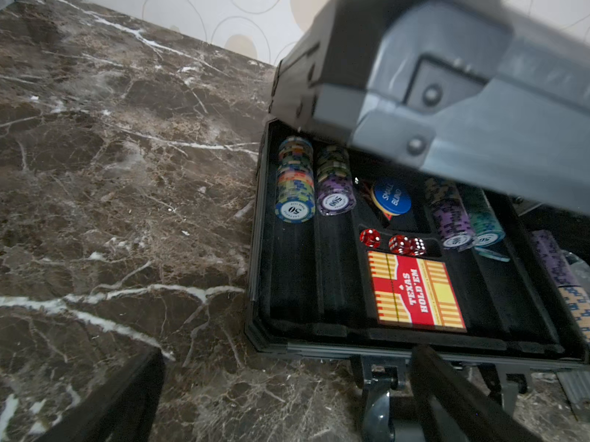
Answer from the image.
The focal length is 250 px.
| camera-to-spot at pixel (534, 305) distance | 269 mm |
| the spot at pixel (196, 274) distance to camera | 213 mm |
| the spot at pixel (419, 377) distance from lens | 90 mm |
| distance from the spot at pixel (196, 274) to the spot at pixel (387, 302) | 170 mm |
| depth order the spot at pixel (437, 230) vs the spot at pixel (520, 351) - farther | The spot at pixel (437, 230) |
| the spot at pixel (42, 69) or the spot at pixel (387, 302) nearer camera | The spot at pixel (387, 302) |
